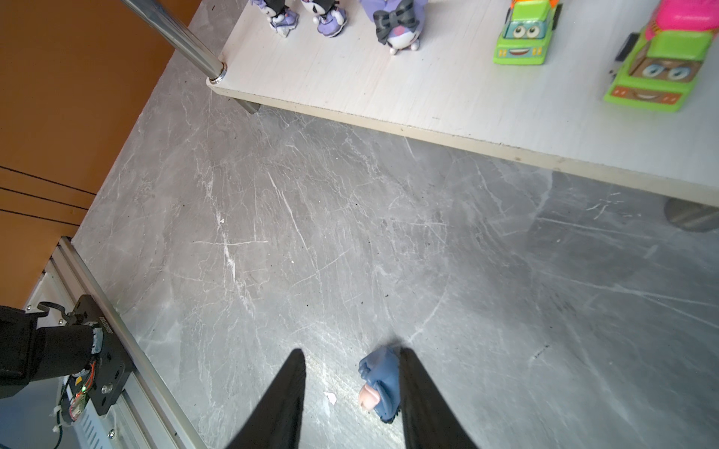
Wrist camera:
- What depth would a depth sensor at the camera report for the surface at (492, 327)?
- I'd say 0.193 m.
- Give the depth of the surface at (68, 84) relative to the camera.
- 0.483 m, roughly.
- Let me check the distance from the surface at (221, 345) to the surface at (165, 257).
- 0.176 m or so.
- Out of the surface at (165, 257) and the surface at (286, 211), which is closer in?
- The surface at (286, 211) is closest.
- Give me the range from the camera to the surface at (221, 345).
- I'd estimate 0.295 m.
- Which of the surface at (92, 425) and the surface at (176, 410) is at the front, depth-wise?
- Going with the surface at (176, 410).
